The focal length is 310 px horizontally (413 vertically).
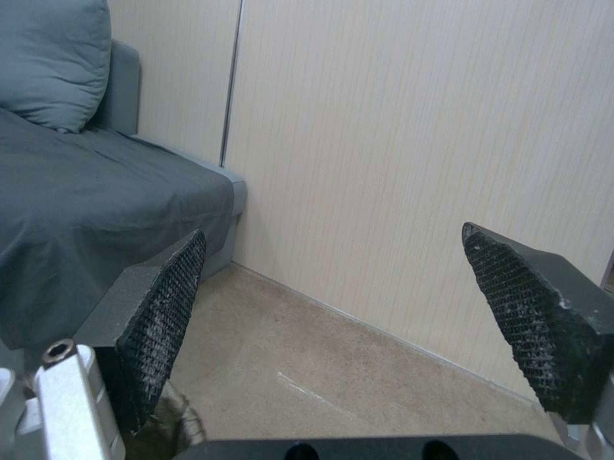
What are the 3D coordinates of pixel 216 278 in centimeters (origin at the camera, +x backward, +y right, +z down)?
(-113.6, -33.4, 12.4)

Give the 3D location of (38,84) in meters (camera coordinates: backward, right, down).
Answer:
(-1.035, -0.901, -0.371)

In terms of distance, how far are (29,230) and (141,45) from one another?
950 millimetres

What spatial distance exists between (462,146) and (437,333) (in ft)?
1.527

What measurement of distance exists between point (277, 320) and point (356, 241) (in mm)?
336

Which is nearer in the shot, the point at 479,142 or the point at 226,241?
the point at 479,142

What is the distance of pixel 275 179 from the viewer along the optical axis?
45.58 inches

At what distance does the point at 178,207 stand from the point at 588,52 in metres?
1.101

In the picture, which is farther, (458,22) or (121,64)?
(121,64)

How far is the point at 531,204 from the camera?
2.937 feet

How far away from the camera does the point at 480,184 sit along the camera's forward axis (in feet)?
3.045

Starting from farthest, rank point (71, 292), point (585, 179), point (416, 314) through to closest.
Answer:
point (416, 314) > point (585, 179) > point (71, 292)

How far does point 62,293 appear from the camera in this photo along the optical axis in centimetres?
55.6

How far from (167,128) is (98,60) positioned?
0.936 ft

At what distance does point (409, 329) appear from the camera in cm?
109.2

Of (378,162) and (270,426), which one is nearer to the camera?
(270,426)

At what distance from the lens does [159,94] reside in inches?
49.79

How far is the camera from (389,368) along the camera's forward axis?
964 mm

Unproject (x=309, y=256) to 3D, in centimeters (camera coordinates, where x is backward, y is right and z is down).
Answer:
(-116.8, 0.4, 6.7)

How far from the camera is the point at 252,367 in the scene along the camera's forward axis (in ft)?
2.643

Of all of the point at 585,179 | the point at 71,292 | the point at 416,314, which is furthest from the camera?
the point at 416,314

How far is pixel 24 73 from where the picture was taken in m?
1.039

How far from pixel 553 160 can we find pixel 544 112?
10.3cm
